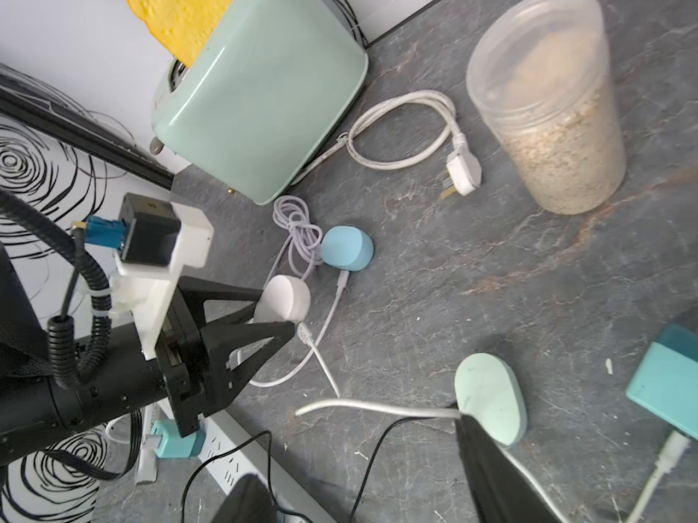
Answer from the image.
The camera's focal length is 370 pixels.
what depth is the point at (248,154) at
=> Estimated at 18.4 inches.
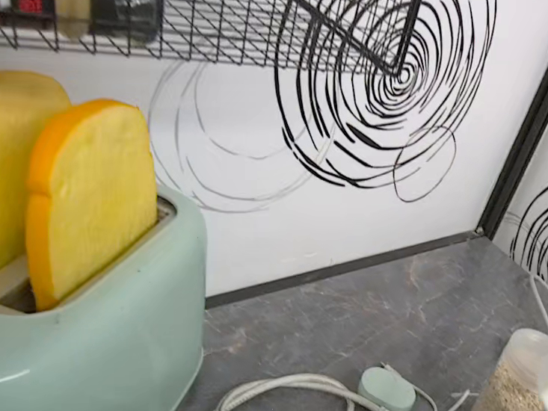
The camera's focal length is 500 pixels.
what depth is the point at (365,128) at
=> Estimated at 25.0 inches.
